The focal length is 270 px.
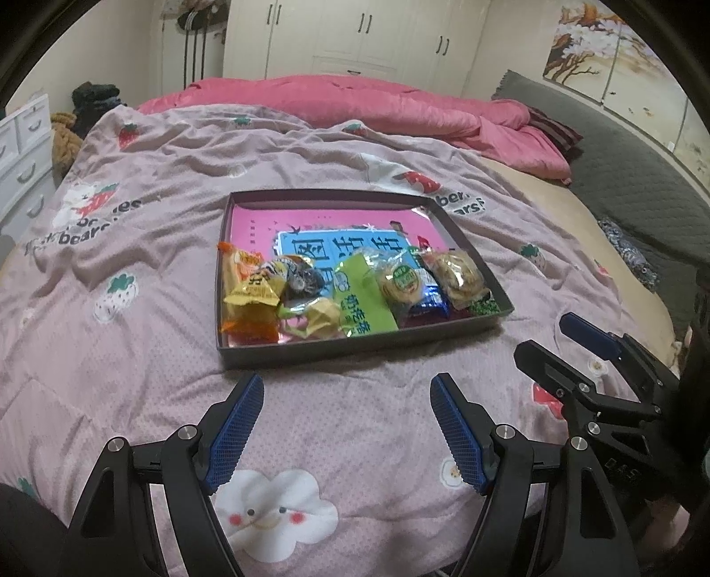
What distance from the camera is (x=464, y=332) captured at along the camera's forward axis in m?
0.266

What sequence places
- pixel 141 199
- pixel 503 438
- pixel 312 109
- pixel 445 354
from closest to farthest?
1. pixel 503 438
2. pixel 445 354
3. pixel 141 199
4. pixel 312 109

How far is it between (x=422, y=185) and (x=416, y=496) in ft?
1.487

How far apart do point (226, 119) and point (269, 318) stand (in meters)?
0.518

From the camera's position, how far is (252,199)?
1.058 ft

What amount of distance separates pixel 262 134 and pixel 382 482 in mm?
596

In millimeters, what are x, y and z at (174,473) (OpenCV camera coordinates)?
(-49, 48, 54)

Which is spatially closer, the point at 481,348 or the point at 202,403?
the point at 202,403

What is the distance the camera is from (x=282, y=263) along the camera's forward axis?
0.239 meters

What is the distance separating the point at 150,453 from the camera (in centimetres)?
6.1

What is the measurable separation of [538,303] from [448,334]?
0.584 ft

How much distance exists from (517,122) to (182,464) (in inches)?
70.55

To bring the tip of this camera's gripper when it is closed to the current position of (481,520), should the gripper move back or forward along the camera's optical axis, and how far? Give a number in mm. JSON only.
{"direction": "back", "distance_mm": 85}

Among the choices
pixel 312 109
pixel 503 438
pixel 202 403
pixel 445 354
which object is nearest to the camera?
pixel 503 438

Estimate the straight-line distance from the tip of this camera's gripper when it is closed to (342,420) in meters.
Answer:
0.086

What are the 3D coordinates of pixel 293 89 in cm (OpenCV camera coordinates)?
(-16.2, -61.9, 60.3)

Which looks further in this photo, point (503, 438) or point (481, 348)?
point (481, 348)

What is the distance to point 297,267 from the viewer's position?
9.82 inches

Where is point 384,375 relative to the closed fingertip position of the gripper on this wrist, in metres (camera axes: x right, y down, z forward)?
(0.030, 0.027, 0.098)

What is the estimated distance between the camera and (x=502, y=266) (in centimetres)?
37.1

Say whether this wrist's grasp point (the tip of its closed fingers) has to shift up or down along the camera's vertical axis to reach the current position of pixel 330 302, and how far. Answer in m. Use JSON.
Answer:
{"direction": "up", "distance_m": 0.036}

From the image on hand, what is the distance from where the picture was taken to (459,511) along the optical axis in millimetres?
158

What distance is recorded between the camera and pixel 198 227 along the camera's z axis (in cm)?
28.9

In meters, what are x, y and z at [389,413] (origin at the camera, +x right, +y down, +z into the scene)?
(0.032, 0.088, 0.208)

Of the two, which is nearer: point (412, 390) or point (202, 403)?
point (202, 403)

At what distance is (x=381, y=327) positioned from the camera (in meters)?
0.235

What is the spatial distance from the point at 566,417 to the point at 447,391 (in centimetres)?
7.3
